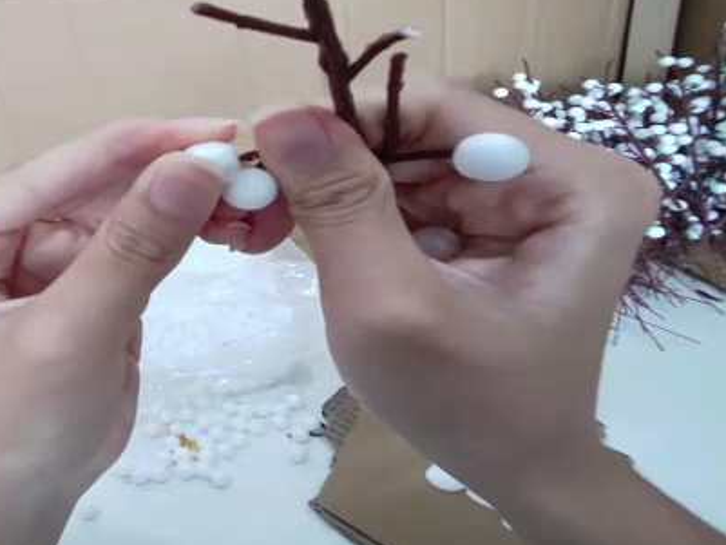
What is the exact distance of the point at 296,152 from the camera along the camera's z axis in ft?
0.338

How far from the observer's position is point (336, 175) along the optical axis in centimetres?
10.7

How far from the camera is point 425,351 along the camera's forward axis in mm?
108

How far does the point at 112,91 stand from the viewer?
53.8 cm

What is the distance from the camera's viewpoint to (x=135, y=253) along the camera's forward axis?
10.2 centimetres

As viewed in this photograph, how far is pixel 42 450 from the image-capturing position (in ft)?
0.363

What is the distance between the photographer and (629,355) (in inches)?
19.52

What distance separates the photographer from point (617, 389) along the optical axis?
46.4cm

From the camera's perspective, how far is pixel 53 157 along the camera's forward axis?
99 mm
